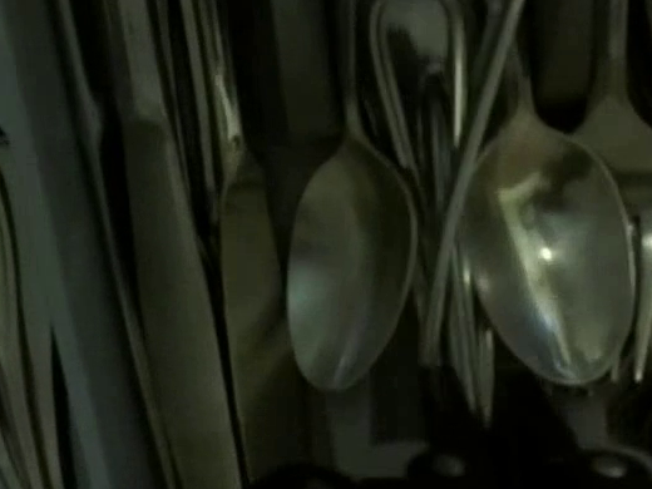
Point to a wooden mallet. The camera can't see the wooden mallet from here.
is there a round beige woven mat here no
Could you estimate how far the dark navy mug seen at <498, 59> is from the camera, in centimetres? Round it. I don't see any dark navy mug in this image.
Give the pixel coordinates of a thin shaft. <460, 193>
